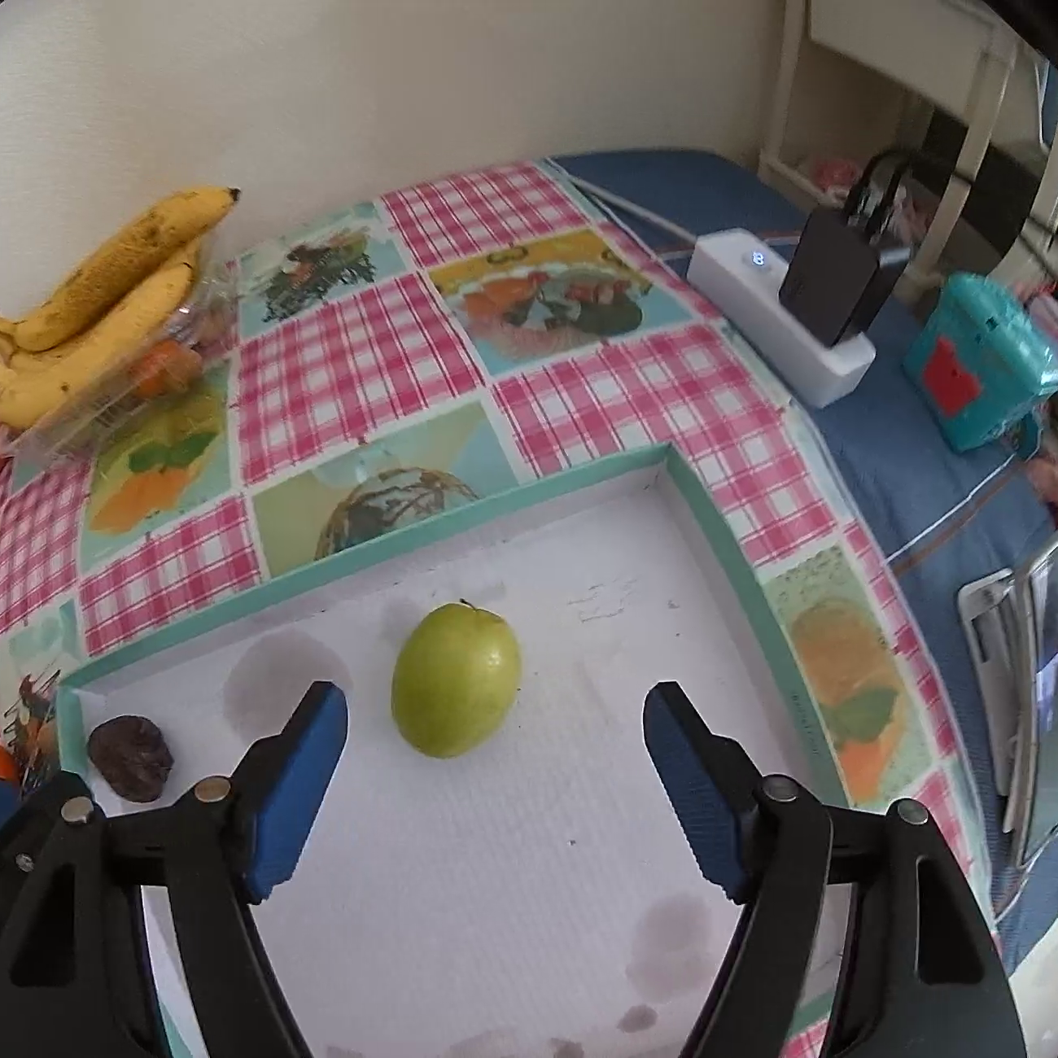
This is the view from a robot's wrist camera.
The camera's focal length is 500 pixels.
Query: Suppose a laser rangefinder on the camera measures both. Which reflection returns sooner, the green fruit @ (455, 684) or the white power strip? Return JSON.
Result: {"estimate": "the green fruit"}
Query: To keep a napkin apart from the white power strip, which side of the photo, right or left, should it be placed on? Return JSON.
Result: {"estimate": "left"}
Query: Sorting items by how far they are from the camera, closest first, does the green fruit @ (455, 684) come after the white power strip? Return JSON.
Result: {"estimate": "no"}
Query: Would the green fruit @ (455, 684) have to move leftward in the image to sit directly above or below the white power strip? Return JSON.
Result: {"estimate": "no"}
